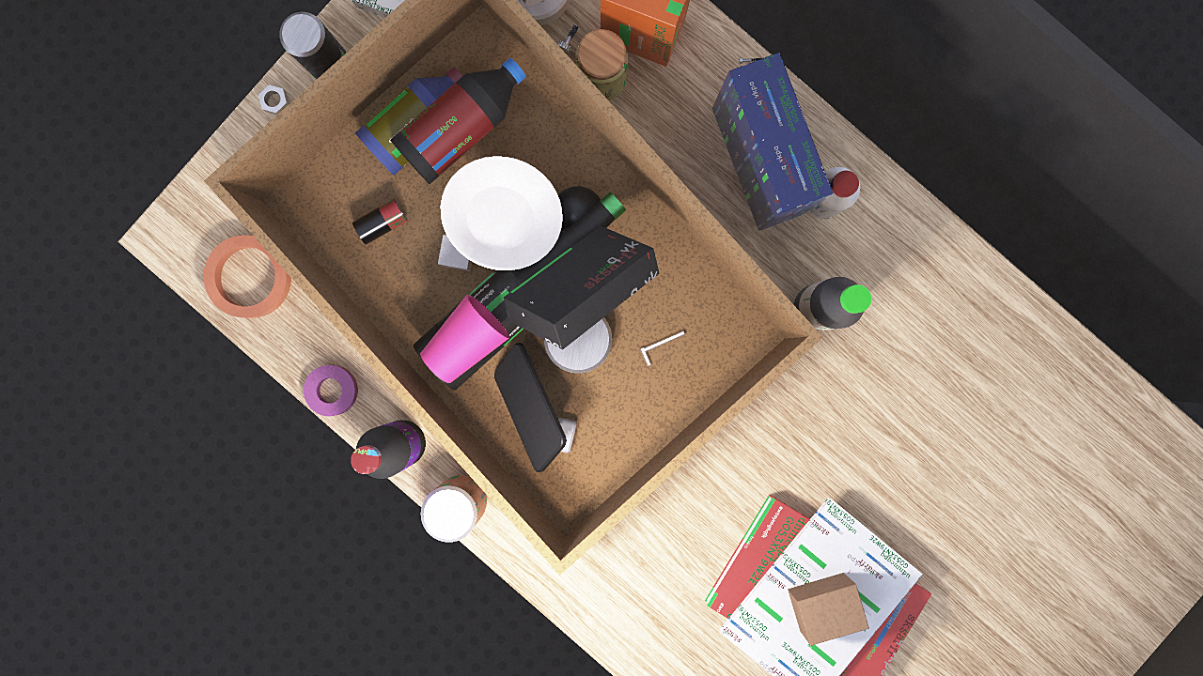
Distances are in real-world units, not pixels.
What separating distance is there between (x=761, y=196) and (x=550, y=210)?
0.252m

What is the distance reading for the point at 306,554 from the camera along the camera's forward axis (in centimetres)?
213.2

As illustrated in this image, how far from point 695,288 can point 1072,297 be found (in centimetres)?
80.5

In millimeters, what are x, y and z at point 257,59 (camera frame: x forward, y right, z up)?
(2144, -644, 523)

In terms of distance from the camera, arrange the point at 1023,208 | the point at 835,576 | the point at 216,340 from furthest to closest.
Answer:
the point at 216,340 > the point at 1023,208 > the point at 835,576

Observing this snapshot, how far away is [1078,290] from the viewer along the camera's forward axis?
1863 millimetres

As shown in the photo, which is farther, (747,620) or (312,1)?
(312,1)

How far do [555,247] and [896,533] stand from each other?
56.7 cm

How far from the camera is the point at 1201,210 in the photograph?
133.9 centimetres

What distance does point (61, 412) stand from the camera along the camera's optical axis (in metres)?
2.135

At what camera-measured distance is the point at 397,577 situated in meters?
2.131

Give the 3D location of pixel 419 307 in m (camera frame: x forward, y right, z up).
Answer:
(1.456, -0.232, 0.039)

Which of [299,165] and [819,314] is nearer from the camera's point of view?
[819,314]

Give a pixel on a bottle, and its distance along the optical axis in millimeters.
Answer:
(458, 119), 1341 millimeters

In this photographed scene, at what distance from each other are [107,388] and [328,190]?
932 millimetres

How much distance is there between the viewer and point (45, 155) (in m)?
2.142

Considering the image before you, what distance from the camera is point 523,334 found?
57.32 inches

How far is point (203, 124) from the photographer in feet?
7.029
